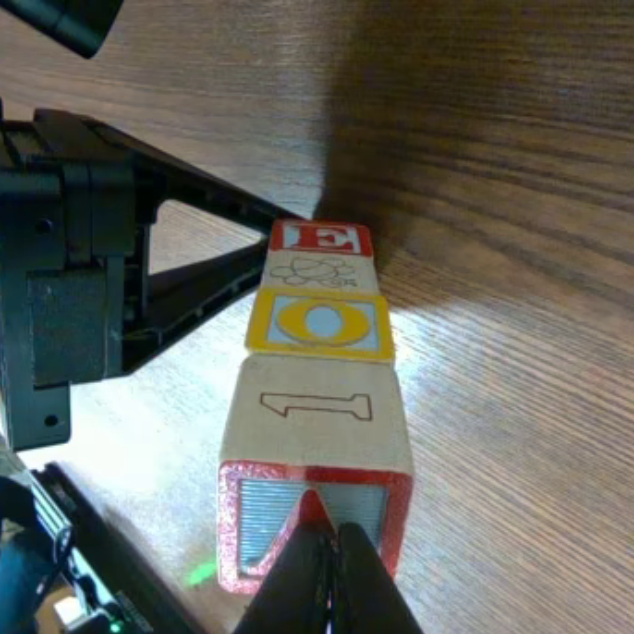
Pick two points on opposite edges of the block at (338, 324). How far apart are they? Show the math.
Physical size ≈ 3.0 cm
Endpoints: (252, 317), (390, 329)
Size in pixels = √((390 − 252)² + (329 − 317)²) = 139 px
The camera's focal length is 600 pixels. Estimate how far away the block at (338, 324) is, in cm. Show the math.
Depth = focal length × physical size / size in pixels = 600 × 3.0 / 139 = 12.9 cm
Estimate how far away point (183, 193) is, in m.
0.16
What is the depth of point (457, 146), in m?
0.16
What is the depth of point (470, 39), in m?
0.15
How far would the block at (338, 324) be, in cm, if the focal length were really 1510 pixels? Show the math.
Depth = focal length × physical size / size in pixels = 1510 × 3.0 / 139 = 32.6 cm
